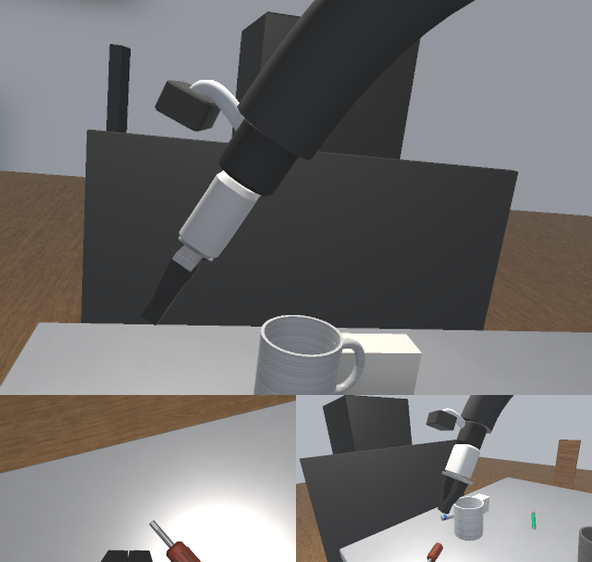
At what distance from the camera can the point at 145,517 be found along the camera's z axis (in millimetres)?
288

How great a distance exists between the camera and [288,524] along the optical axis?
27.8cm

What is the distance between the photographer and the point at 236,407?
123.6cm

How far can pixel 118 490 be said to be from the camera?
0.299 meters

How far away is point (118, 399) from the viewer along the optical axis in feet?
4.197

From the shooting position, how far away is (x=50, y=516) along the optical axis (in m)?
0.293

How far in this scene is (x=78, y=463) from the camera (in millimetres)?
313

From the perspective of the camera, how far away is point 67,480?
30.6 centimetres

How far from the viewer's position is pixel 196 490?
0.296 metres
